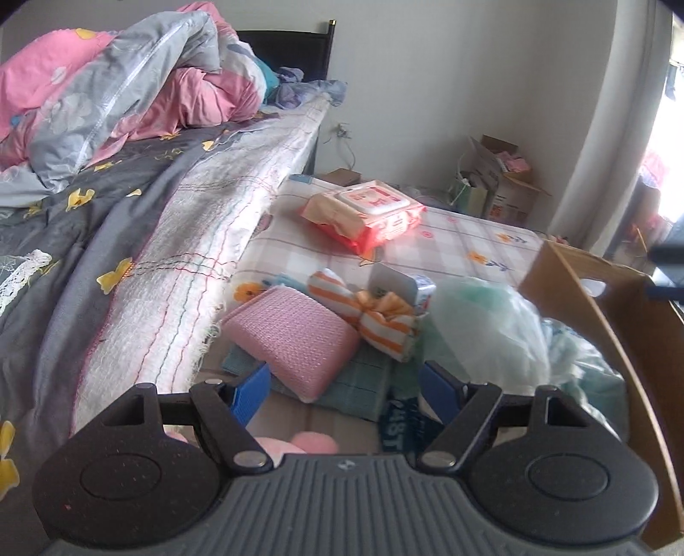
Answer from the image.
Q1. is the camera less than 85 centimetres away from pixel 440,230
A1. Yes

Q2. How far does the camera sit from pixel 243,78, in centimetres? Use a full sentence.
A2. The estimated depth of pixel 243,78 from the camera is 77.0 centimetres.

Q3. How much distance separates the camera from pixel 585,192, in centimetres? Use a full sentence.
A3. From the viewpoint of this photo, pixel 585,192 is 132.5 centimetres away.

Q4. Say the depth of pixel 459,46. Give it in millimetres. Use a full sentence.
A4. The depth of pixel 459,46 is 1366 millimetres.

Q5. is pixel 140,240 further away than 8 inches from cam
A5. Yes

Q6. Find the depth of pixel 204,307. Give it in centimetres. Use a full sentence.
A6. Pixel 204,307 sits 26.6 centimetres from the camera.

